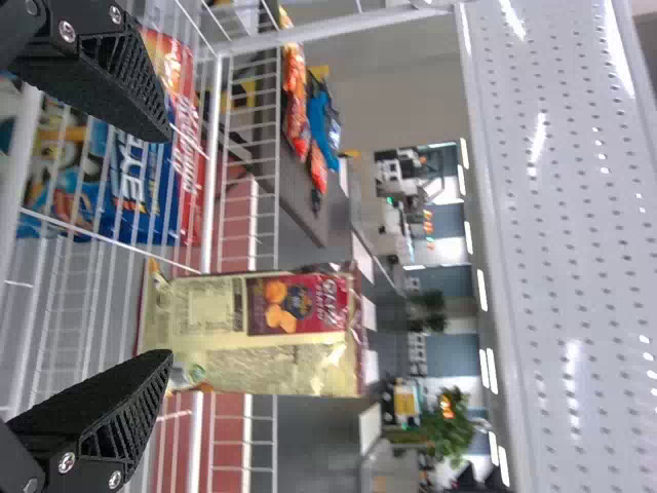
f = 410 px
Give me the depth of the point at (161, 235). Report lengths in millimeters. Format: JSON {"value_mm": 497}
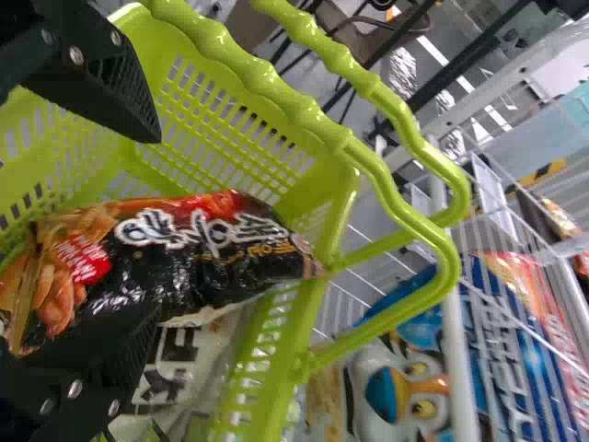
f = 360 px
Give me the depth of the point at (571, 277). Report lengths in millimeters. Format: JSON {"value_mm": 429}
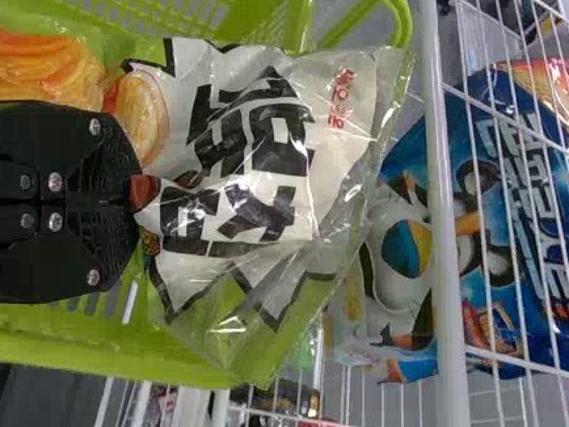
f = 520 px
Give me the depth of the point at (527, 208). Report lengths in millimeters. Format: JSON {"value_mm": 394}
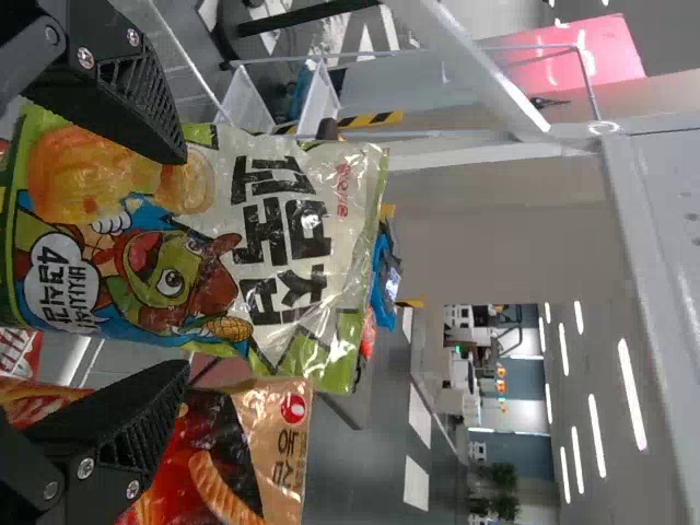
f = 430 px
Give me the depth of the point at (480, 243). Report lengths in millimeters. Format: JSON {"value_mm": 1850}
